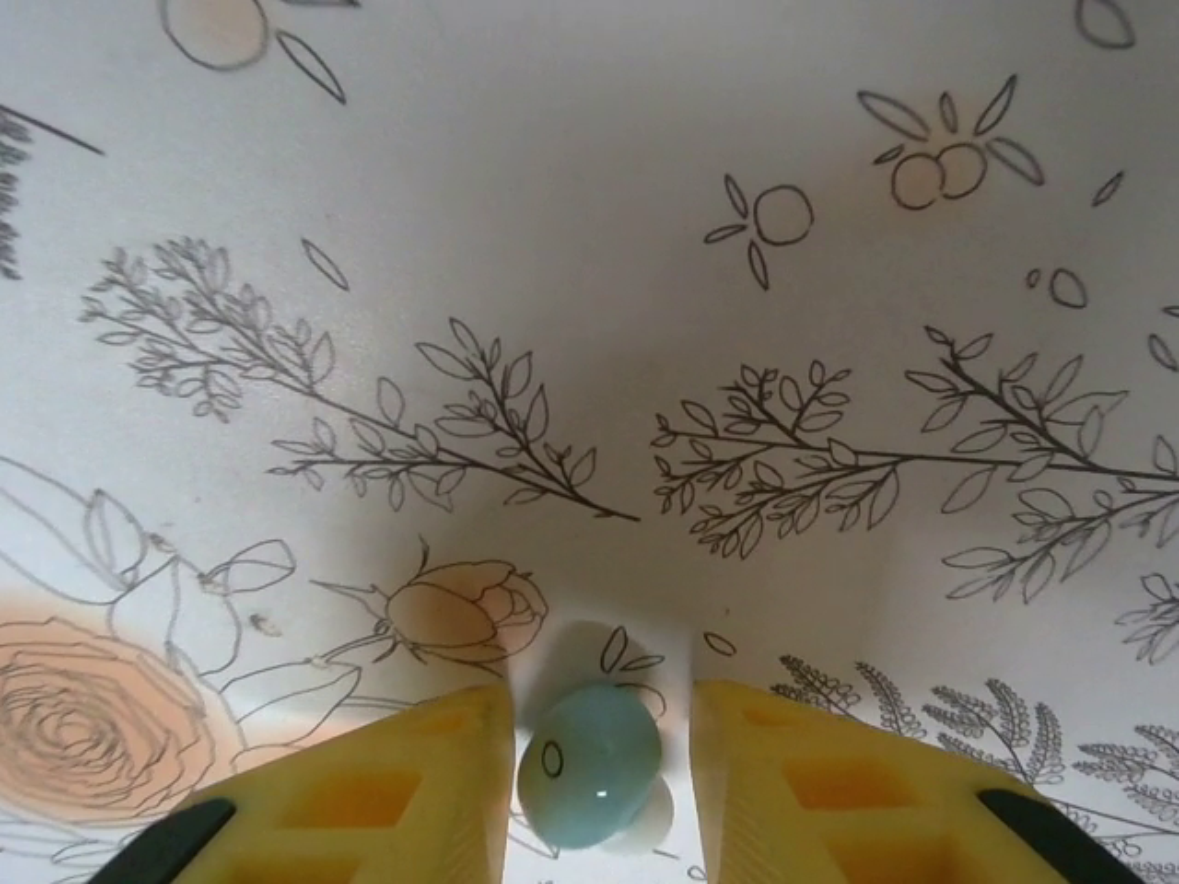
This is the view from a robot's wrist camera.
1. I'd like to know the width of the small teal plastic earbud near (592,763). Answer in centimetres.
Around 1.7 cm, I'd say.
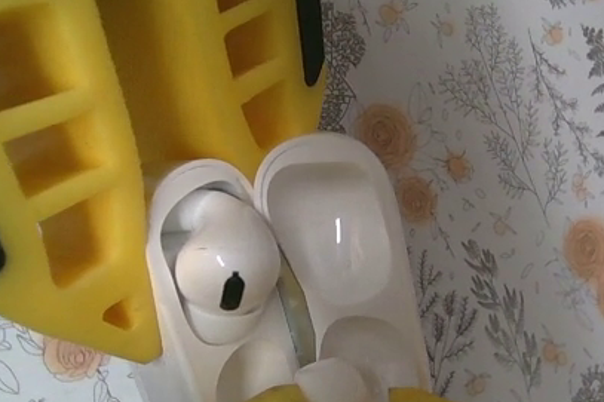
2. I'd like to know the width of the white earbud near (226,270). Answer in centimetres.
Around 1.5 cm, I'd say.
